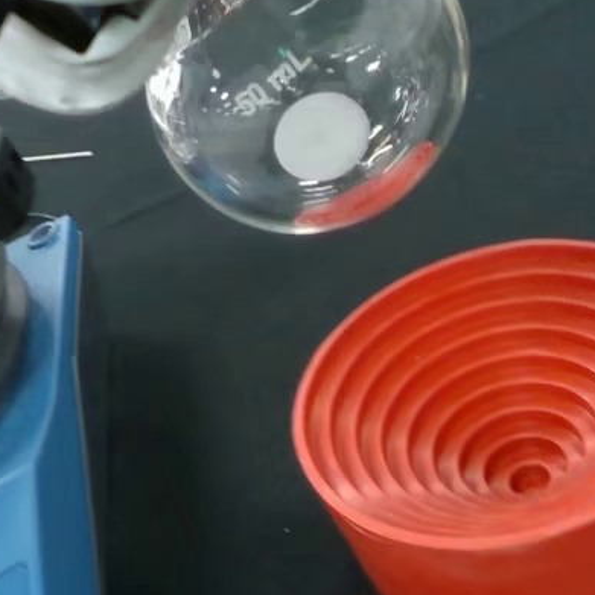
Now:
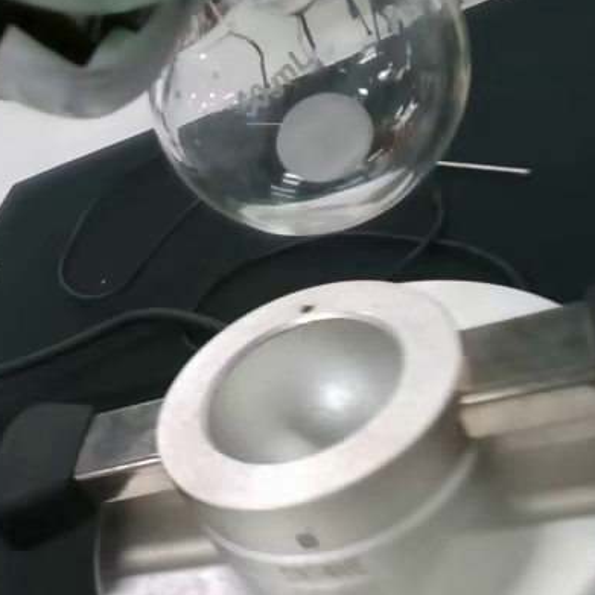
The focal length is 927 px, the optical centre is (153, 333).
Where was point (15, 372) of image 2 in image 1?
out of view
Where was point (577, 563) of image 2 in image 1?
out of view
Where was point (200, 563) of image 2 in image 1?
out of view
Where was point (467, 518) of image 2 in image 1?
out of view
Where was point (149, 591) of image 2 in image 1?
out of view
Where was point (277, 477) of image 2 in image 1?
out of view
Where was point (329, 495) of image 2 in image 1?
out of view
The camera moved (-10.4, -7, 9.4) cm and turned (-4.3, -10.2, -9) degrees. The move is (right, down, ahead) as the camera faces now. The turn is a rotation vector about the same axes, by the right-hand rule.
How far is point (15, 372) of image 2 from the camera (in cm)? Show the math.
Same point in image 1: out of view, so can't triangulate
Estimated depth ≈ 54.8 cm
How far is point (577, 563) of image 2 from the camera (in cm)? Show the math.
Same point in image 1: out of view, so can't triangulate
Estimated depth ≈ 18.6 cm
